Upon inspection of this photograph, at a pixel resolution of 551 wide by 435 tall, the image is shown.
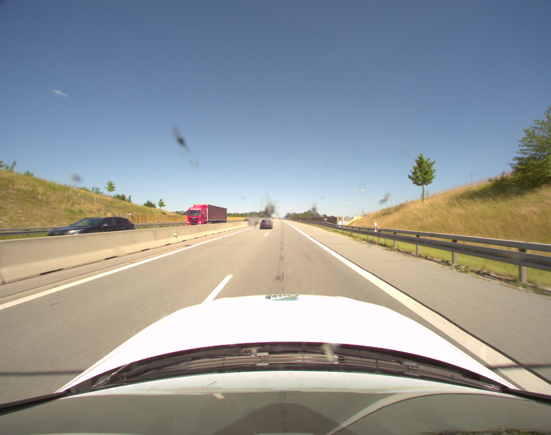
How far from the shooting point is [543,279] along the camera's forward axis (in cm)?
512

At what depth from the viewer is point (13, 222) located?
19700mm

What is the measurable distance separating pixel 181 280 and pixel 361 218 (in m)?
31.3

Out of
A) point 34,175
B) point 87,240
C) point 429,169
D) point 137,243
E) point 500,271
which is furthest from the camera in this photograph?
point 34,175

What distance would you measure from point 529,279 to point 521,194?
12.2m

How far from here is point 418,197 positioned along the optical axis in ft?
76.0

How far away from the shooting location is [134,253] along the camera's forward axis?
894 cm

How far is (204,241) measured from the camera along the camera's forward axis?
13991 millimetres

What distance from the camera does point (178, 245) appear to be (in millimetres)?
11825

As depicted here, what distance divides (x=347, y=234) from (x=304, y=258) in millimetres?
12307

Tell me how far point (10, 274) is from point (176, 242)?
7.82m

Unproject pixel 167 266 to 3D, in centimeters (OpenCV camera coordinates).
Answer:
(-357, 159, 660)

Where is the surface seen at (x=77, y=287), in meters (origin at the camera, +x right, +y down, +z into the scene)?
(-4.50, 1.57, 4.59)

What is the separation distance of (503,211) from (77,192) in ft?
167

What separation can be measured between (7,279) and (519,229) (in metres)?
18.5

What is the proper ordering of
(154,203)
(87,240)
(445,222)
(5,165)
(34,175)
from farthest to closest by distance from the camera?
(154,203)
(5,165)
(34,175)
(445,222)
(87,240)

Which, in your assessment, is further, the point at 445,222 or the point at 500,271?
the point at 445,222

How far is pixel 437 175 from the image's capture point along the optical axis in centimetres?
2095

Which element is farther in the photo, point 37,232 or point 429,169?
point 429,169

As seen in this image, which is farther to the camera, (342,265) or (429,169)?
(429,169)

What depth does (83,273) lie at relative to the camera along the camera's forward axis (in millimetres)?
5824

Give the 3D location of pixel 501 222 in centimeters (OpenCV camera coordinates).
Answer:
(1199, 31, 1112)

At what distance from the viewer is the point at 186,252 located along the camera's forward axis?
941cm
